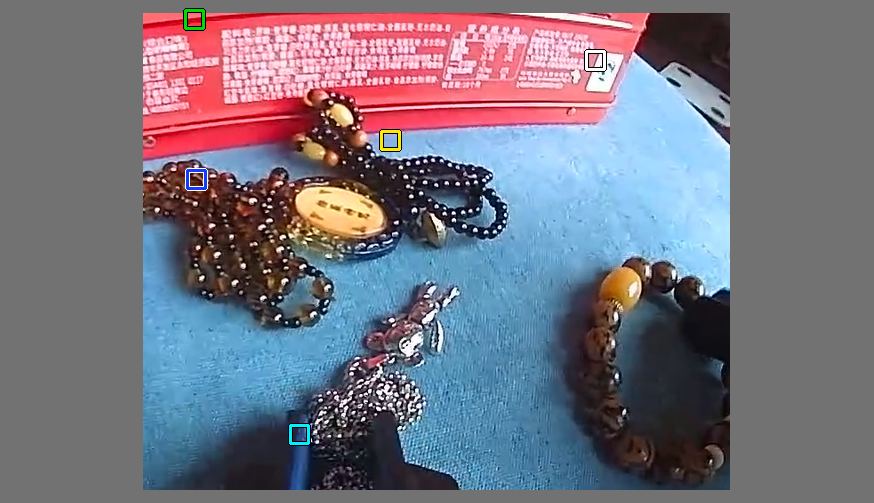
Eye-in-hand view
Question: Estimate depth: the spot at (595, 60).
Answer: about 22.1 centimetres

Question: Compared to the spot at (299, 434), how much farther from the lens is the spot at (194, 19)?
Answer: about 4.0 centimetres

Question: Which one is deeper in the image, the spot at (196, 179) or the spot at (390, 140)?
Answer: the spot at (390, 140)

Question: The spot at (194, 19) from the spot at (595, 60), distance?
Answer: about 16.2 centimetres

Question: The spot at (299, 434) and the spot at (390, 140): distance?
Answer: about 12.9 centimetres

